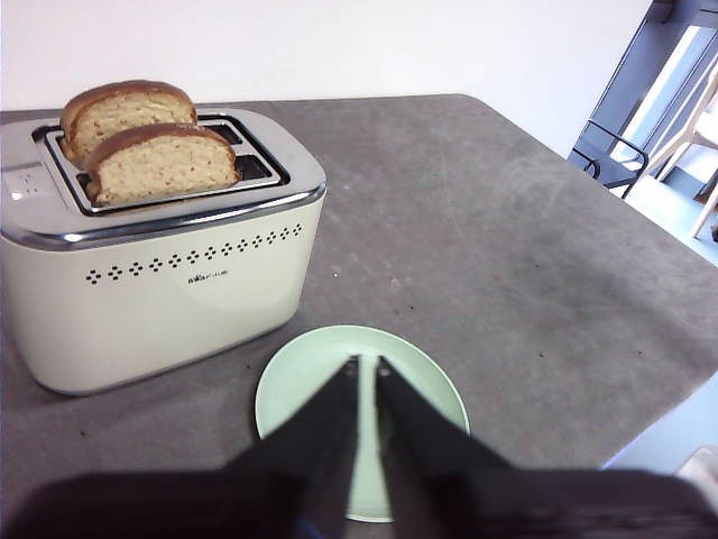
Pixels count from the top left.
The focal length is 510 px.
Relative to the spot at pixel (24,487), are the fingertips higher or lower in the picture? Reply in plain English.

The fingertips are higher in the picture.

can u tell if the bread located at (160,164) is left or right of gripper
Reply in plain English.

Should be left.

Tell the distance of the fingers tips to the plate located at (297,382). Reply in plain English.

The gap is 37.7 cm.

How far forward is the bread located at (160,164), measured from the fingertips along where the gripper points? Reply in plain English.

Estimated 24.6 cm.

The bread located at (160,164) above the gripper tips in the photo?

Yes.

